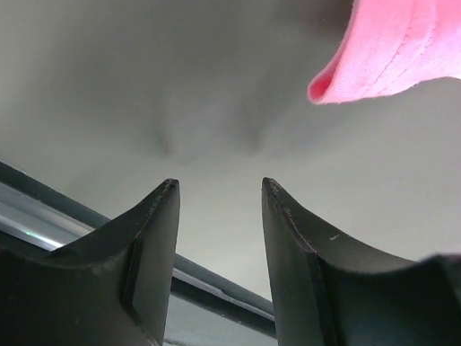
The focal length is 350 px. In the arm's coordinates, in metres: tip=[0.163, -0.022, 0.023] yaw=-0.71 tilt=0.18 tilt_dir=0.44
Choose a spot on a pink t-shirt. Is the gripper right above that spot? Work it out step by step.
Pink t-shirt: pixel (414, 11)
Going straight down, the gripper lands at: (216, 159)
Error right in the picture ~ 0.053 m
Error up in the picture ~ 0.077 m
Picture right, in the arm's axes = (cos(yaw), sin(yaw)) = (cos(-0.71), sin(-0.71)) = (0.758, -0.652)
Picture up, in the arm's axes = (-sin(yaw), cos(yaw)) = (0.652, 0.758)
Move = error right * picture right + error up * picture up = 0.053 * (0.758, -0.652) + 0.077 * (0.652, 0.758) = (0.090, 0.024) m
Target = tip + move = (0.163, -0.022) + (0.090, 0.024) = (0.253, 0.002) m
Length of the move = sqrt(0.090**2 + 0.024**2) = 0.093 m
Lined up (within 0.02 m)? 0.093 >= 0.02, so no
